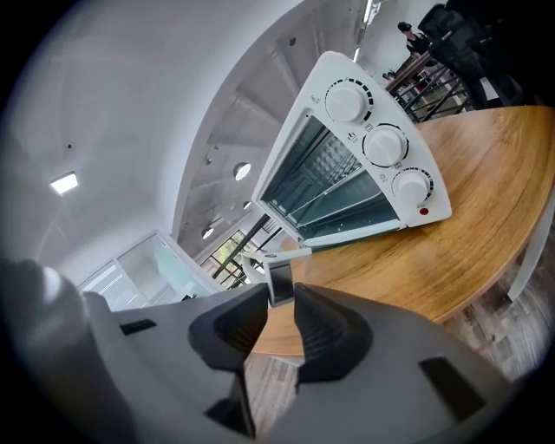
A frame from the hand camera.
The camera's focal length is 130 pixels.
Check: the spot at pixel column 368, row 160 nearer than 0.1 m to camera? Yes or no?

No.

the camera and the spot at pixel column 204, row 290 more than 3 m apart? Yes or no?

No.

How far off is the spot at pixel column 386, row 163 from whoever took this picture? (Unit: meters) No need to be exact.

0.11 m.

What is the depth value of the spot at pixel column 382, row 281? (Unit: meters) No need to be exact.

0.16 m.

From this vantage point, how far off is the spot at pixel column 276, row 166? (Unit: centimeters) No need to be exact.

25 cm.

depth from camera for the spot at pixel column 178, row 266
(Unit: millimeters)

2005 mm.

